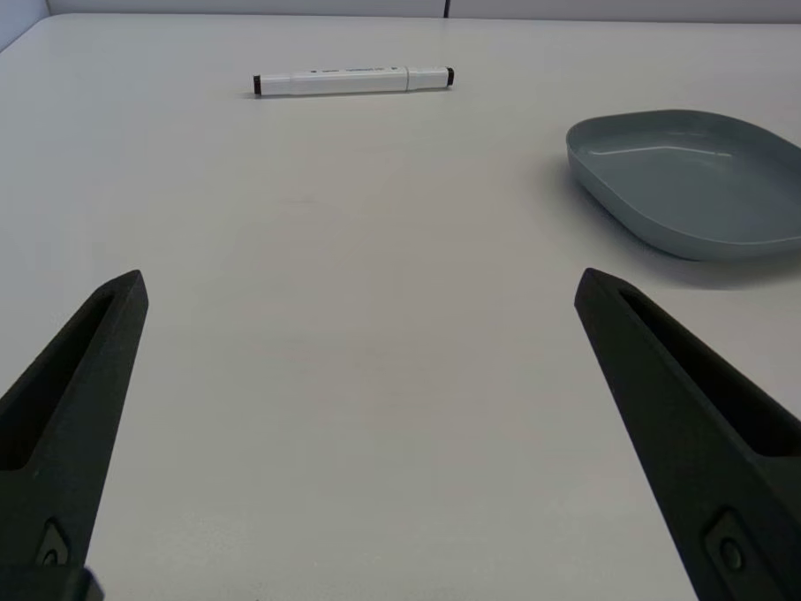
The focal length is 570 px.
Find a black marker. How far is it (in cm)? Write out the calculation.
Position in the image: (353, 79)
Edges: (253, 85), (453, 77)
Apparent size = sqrt((453 - 253)^2 + (85 - 77)^2) = 200 px
Physical size ≈ 15.2 cm
Distance from the camera = focal length * physical size / apparent size = 570 * 15.2 / 200 = 43.3 cm
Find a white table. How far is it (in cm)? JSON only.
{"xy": [318, 386], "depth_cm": 22.4}
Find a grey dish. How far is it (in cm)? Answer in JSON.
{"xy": [715, 182], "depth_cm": 33.2}
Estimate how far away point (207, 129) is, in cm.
38.9
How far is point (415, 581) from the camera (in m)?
0.169
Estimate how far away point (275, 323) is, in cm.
25.0
